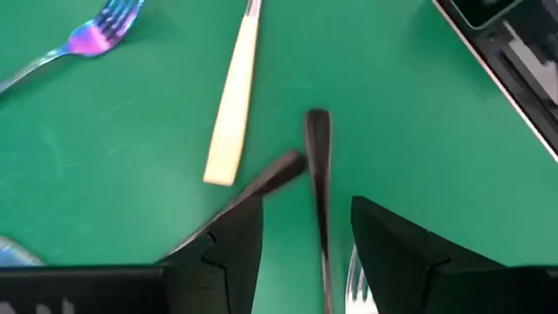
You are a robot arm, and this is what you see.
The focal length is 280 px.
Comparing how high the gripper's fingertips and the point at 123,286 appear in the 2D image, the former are higher.
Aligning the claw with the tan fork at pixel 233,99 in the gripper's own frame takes 0.04 meters to the left and 0.03 meters up.
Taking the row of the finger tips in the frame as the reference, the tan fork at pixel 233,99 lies above it.
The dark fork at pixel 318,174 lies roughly 0.07 meters from the fingertips.
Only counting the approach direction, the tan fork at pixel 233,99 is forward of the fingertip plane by 0.08 meters.
